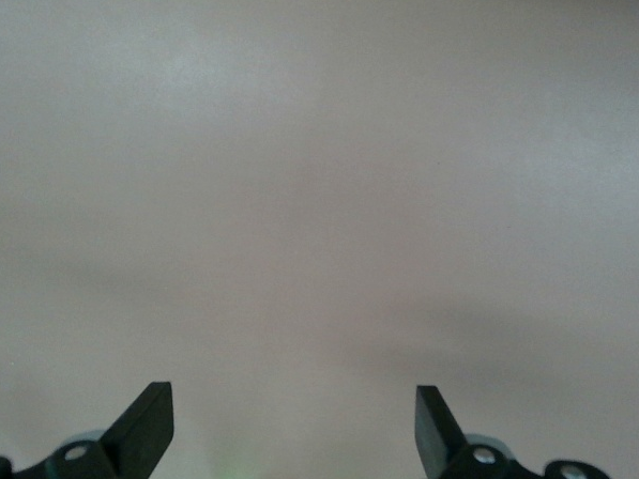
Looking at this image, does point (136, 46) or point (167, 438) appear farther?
point (136, 46)

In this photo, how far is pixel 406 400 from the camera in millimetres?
600

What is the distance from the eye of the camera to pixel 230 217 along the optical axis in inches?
22.45

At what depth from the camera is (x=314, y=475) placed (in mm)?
631

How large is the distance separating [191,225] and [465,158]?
38.0cm

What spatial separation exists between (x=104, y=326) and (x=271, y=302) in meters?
0.25

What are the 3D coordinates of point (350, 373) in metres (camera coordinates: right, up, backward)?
(0.045, -0.195, -0.599)

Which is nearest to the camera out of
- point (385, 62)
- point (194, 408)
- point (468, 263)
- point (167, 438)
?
point (167, 438)

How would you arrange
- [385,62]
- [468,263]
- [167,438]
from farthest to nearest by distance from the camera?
[468,263] → [385,62] → [167,438]

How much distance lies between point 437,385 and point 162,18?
0.62 metres

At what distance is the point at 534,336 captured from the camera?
57.4 cm

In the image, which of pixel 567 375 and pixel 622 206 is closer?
pixel 622 206

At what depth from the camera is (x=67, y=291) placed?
1.974 feet

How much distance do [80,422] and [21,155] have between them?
408 millimetres

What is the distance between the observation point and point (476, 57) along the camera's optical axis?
519mm

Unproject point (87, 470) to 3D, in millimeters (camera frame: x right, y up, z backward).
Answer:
(-57, -57, -101)

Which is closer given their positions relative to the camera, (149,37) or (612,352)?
(149,37)

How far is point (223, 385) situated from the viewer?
61.4cm

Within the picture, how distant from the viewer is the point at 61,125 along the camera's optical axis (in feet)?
1.84

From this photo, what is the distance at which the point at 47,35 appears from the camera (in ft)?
1.78

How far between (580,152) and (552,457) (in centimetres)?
44.3

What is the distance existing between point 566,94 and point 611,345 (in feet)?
1.15

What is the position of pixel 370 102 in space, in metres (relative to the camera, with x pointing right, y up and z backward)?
(0.066, 0.178, -0.535)
